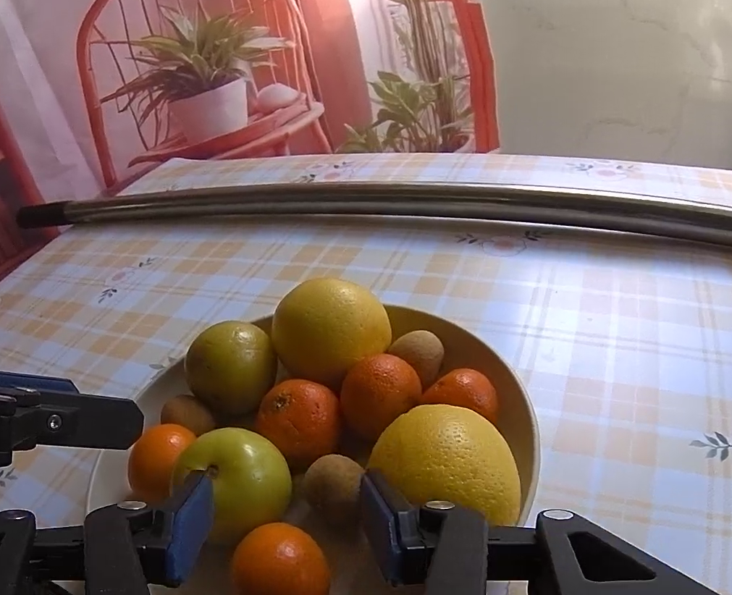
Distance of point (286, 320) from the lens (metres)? approx. 0.257 m
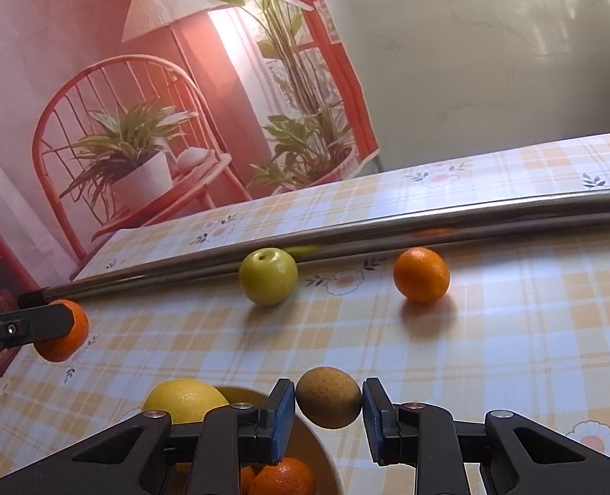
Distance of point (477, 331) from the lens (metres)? approx. 0.225 m
